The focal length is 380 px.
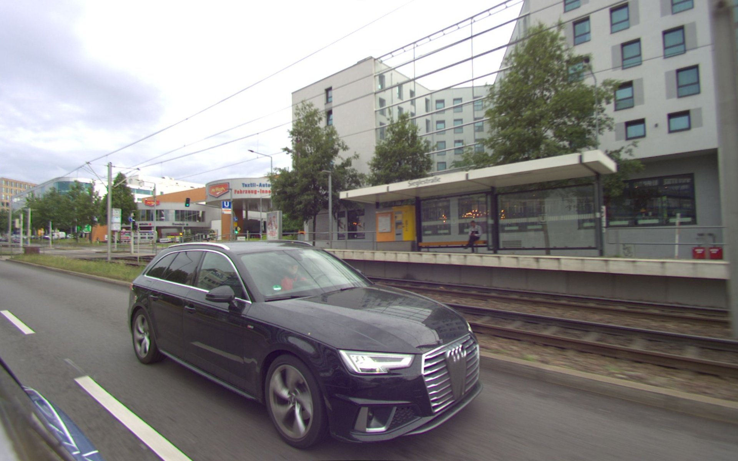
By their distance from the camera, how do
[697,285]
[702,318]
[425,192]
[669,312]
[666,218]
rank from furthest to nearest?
[666,218] > [425,192] > [697,285] > [669,312] > [702,318]

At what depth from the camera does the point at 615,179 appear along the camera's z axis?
23.2 meters

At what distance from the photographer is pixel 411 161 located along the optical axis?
103ft

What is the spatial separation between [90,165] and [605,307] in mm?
33891

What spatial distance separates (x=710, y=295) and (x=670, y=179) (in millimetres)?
23167

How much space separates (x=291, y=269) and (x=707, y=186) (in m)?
32.4

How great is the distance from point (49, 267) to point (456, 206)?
31855 millimetres

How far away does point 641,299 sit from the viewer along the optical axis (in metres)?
10.3

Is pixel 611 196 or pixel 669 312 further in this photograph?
pixel 611 196

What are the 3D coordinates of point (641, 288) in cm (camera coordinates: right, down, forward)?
(749, 156, 1033)

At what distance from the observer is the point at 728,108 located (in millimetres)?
6333

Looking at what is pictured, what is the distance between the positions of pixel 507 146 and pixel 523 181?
1136cm

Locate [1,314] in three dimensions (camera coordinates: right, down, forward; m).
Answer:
(-7.30, 1.67, 7.73)

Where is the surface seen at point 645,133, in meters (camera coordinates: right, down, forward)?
(19.92, -6.57, 27.08)

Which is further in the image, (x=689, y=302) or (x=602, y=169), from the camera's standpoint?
(x=602, y=169)

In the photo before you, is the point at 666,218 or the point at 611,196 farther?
the point at 666,218

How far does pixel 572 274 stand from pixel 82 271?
721 inches

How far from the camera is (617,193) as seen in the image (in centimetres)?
2269

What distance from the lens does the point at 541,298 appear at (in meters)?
10.7

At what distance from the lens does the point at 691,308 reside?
8.58 metres

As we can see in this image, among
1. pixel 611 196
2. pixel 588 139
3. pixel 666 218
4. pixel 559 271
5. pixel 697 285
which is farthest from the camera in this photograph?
pixel 666 218

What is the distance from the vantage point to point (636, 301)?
10.2 m

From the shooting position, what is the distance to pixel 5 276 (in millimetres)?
15761
